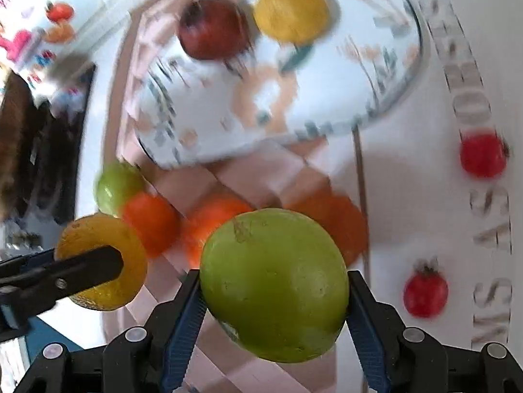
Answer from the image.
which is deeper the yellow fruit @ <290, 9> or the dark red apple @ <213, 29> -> the dark red apple
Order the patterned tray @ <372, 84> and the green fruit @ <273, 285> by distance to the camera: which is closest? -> the green fruit
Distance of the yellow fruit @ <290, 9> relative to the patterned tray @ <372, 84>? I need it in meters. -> 0.080 m
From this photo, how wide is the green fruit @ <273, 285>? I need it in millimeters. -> 52 mm
